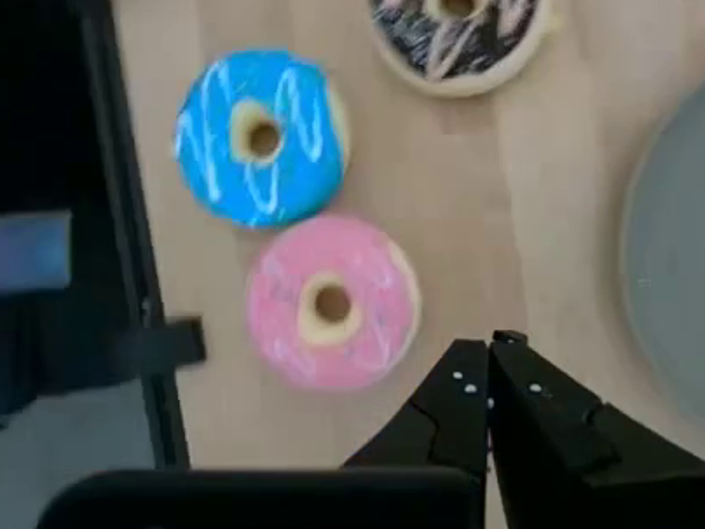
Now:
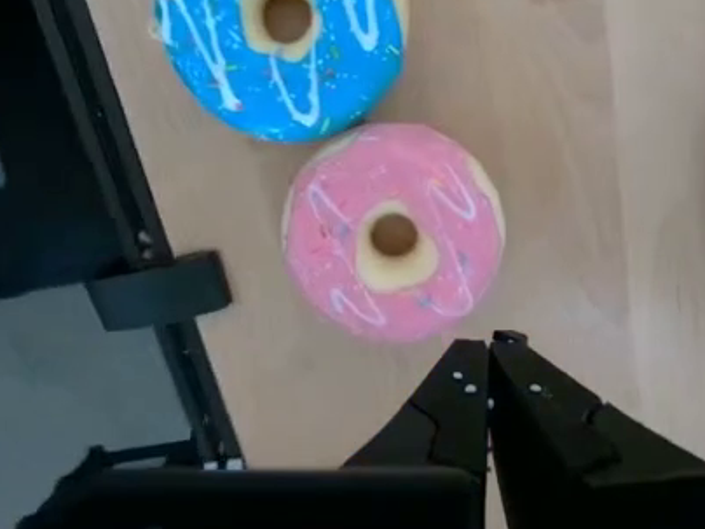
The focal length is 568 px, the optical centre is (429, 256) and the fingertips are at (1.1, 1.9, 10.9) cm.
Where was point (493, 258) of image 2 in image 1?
[408, 321]
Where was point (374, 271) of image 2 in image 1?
[311, 329]
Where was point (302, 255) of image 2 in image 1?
[255, 312]
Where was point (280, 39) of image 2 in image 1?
[257, 154]
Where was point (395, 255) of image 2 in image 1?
[334, 320]
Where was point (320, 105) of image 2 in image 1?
[277, 197]
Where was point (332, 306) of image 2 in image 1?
[274, 355]
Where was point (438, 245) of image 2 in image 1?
[362, 308]
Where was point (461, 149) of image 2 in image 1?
[384, 235]
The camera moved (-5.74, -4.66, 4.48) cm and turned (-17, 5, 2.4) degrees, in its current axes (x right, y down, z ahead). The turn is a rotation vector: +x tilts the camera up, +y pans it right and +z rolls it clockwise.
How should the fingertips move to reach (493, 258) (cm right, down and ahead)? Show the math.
In image 1: (408, 321)
Lens distortion: small
With the camera's turn undone = (408, 321) rotated by (17, -5, -2.4) degrees = (356, 153)
Parallax in x = 356 − 493 = -137 px
Pixels from centre = 356 − 429 = -73 px
Depth = (focal length × move right − pixels from centre × move ahead) / parallax = (568 × (-5.74) − (-73) × 4.48) / (-137) = (-3260.32 − (-327.04)) / (-137) = -2933.28 / (-137) = 21.4 cm
Right of the camera = (x − centre x) × depth / focal length = (493 − 429) × 21.4 / 568 = 2.4 cm
Down from the camera = (y − centre y) × depth / focal length = (258 − 256) × 21.4 / 568 = 0.1 cm
From the fingertips = (right, down, depth) − fingertips = (2.4, 0.1, 21.4) − (1.1, 1.9, 10.9) = (1.3, -1.8, 10.5) cm
Is that point where the fingertips would close? no
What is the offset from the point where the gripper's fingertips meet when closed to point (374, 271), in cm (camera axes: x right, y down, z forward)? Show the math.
In image 1: (311, 329)
Lens distortion: small
With the camera's turn undone = (311, 329) rotated by (17, -5, -2.4) degrees = (257, 165)
Parallax in x = 257 − 374 = -117 px
Pixels from centre = 257 − 429 = -172 px
Depth = (focal length × move right − pixels from centre × move ahead) / parallax = (568 × (-5.74) − (-172) × 4.48) / (-117) = (-3260.32 − (-770.56)) / (-117) = -2489.76 / (-117) = 21.3 cm
Right of the camera = (x − centre x) × depth / focal length = (374 − 429) × 21.3 / 568 = -2.1 cm
Down from the camera = (y − centre y) × depth / focal length = (271 − 256) × 21.3 / 568 = 0.6 cm
From the fingertips = (right, down, depth) − fingertips = (-2.1, 0.6, 21.3) − (1.1, 1.9, 10.9) = (-3.2, -1.3, 10.4) cm
Is that point where the fingertips would close? no
